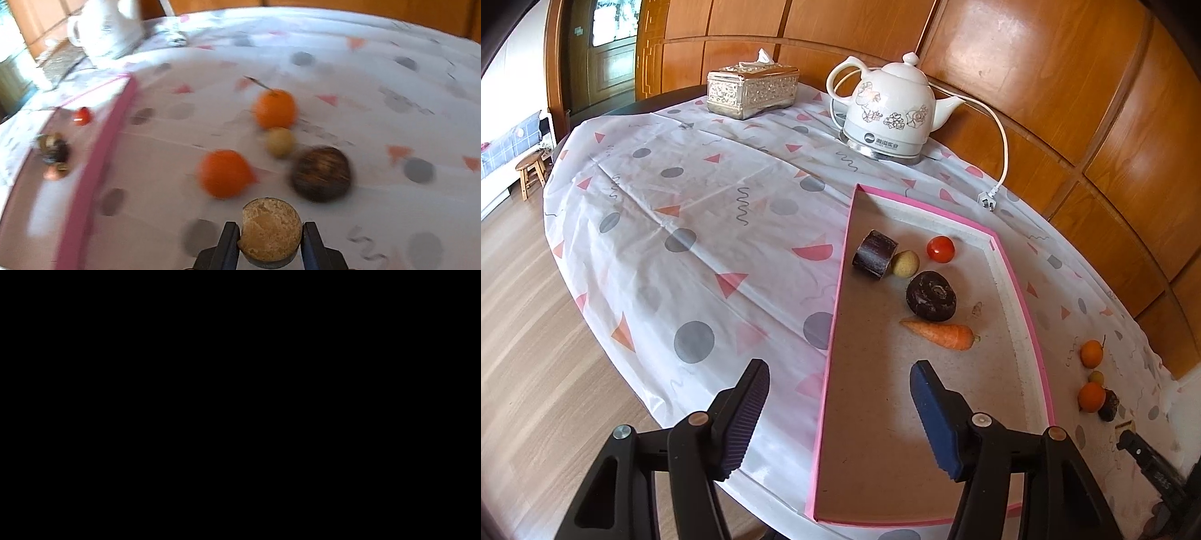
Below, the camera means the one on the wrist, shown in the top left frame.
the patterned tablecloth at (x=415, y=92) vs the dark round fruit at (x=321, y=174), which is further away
the patterned tablecloth
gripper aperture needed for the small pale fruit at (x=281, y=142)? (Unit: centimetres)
2.6 centimetres
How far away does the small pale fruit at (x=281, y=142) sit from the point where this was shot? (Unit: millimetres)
198 millimetres
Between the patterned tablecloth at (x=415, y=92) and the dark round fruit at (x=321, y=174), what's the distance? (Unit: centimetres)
17.7 centimetres
